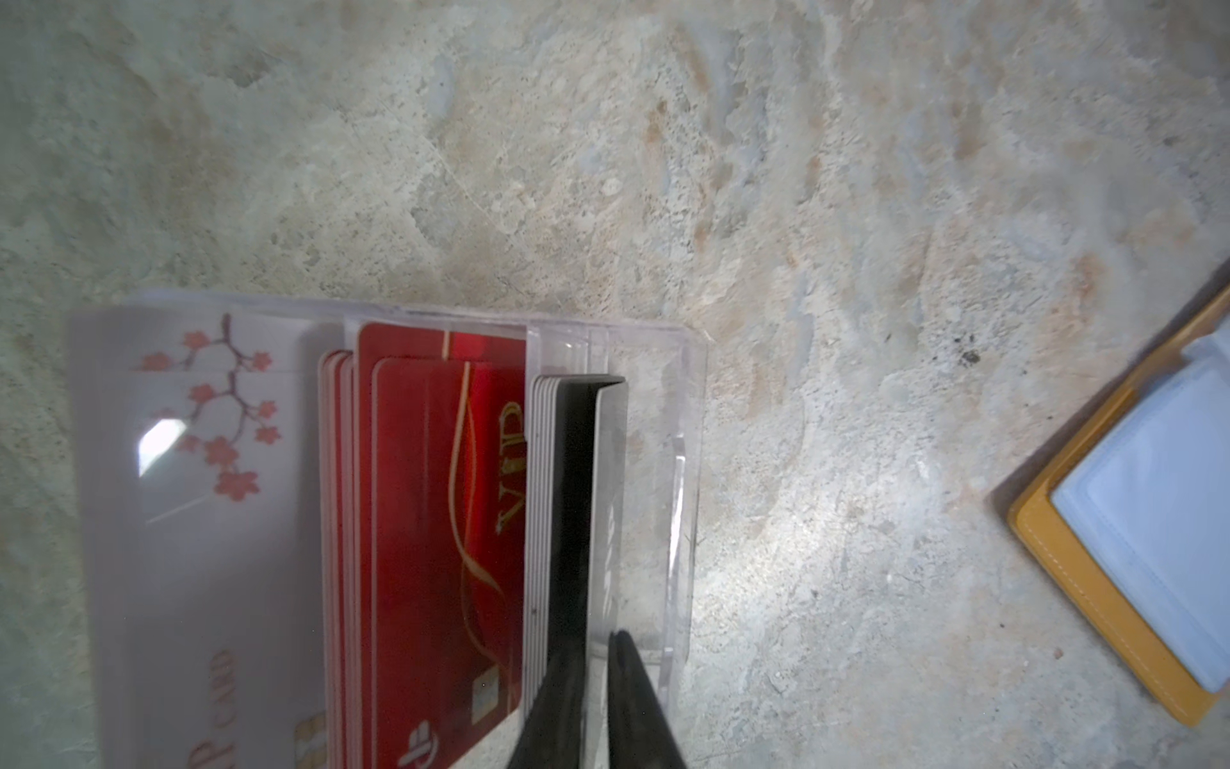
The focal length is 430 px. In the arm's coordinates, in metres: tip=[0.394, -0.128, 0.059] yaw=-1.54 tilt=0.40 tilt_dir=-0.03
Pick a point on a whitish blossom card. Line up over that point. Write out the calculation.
Whitish blossom card: pixel (199, 433)
Spot straight below the gripper: (585, 559)
Gap right in the image ≈ -0.068 m
Gap up in the image ≈ 0.048 m
Image right, in the arm's axes = (cos(yaw), sin(yaw)) = (cos(-1.54), sin(-1.54)) = (0.031, -1.000)
Image up, in the arm's axes = (-sin(yaw), cos(yaw)) = (1.000, 0.031)
Move = gap right · image right + gap up · image up = -0.068 · (0.031, -1.000) + 0.048 · (1.000, 0.031) = (0.046, 0.069) m
Goal = tip + move = (0.394, -0.128) + (0.046, 0.069) = (0.440, -0.059) m
Length of the move = √(0.046² + 0.069²) = 0.083 m
Lined up before the move (within 0.02 m)? 0.083 ≥ 0.02, so no
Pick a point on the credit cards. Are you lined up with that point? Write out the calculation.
Credit cards: pixel (433, 532)
Spot straight below the gripper: (585, 559)
Gap right in the image ≈ -0.031 m
Gap up in the image ≈ 0.028 m
Image right, in the arm's axes = (cos(yaw), sin(yaw)) = (cos(-1.54), sin(-1.54)) = (0.031, -1.000)
Image up, in the arm's axes = (-sin(yaw), cos(yaw)) = (1.000, 0.031)
Move = gap right · image right + gap up · image up = -0.031 · (0.031, -1.000) + 0.028 · (1.000, 0.031) = (0.027, 0.032) m
Goal = tip + move = (0.394, -0.128) + (0.027, 0.032) = (0.421, -0.096) m
Length of the move = √(0.027² + 0.032²) = 0.042 m
Lined up (within 0.02 m)? 0.042 ≥ 0.02, so no
